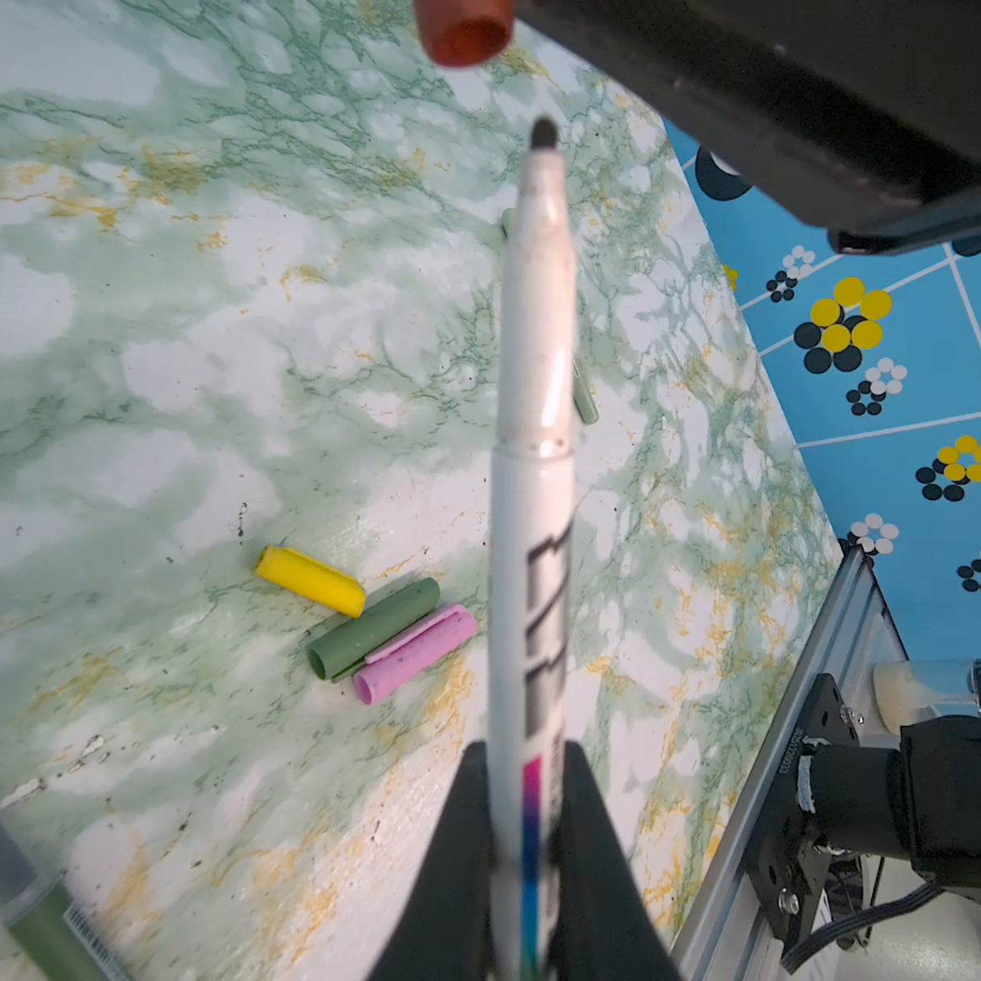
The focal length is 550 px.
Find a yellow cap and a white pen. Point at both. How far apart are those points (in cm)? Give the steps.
Yellow cap: at (293, 570), depth: about 20.0 cm
White pen: at (532, 454), depth: about 5.9 cm
Difference in the image plane: about 9.3 cm
Depth difference = 20.0 - 5.9 = 14.1 cm
Straight-line distance = sqrt(difference in the image plane^2 + depth difference^2) = sqrt(9.3^2 + 14.1^2) = 16.9 cm
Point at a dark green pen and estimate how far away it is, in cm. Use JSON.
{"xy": [53, 931], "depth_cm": 13.9}
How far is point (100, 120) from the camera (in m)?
0.207
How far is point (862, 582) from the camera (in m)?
0.608
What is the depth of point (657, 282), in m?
0.479
